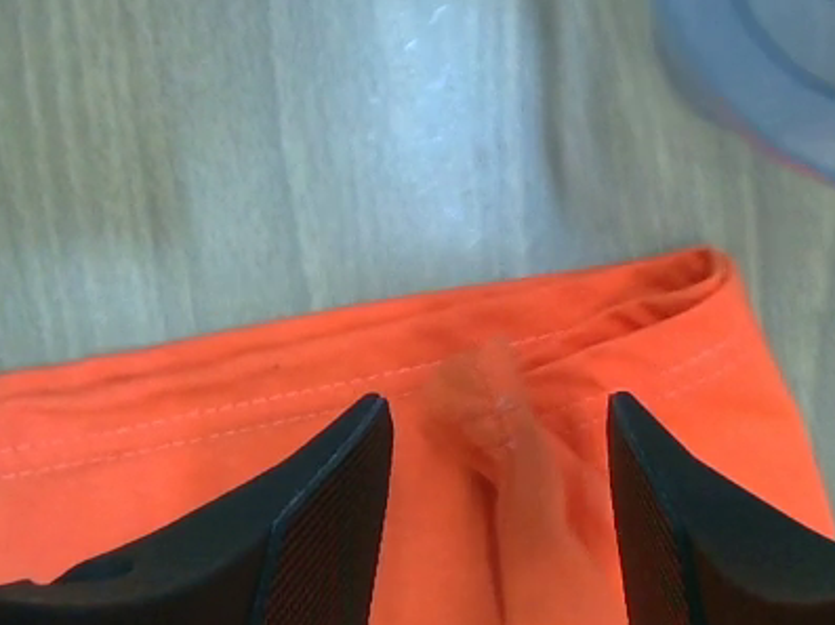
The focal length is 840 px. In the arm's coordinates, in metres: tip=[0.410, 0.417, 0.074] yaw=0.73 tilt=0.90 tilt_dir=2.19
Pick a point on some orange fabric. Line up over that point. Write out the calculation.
Orange fabric: pixel (1, 478)
Where the gripper would land: (474, 389)
Error right in the image ≈ -0.108 m
Error up in the image ≈ -0.019 m
Image right, in the arm's axes = (cos(yaw), sin(yaw)) = (cos(0.73), sin(0.73)) = (0.745, 0.667)
Image up, in the arm's axes = (-sin(yaw), cos(yaw)) = (-0.667, 0.745)
Move = error right × image right + error up × image up = -0.108 × (0.745, 0.667) + (-0.019) × (-0.667, 0.745) = (-0.068, -0.086) m
Goal = tip + move = (0.410, 0.417) + (-0.068, -0.086) = (0.342, 0.331) m
Distance to move = √((-0.068)² + (-0.086)²) = 0.110 m
Lined up before moving (within 0.02 m)? 0.110 ≥ 0.02, so no
